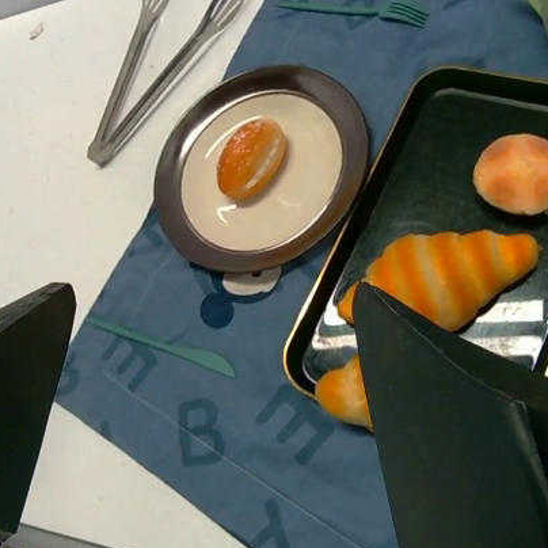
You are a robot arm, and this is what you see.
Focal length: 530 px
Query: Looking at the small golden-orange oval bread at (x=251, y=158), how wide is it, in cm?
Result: 5.7
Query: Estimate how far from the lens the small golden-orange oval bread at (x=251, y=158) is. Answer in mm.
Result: 500
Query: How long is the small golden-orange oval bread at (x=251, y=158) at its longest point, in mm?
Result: 86
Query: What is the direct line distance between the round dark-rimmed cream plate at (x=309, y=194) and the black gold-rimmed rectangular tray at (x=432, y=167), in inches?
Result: 4.3
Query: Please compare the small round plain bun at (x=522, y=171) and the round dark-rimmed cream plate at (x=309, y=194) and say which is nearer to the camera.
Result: small round plain bun
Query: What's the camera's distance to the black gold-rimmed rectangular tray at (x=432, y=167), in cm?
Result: 46.7
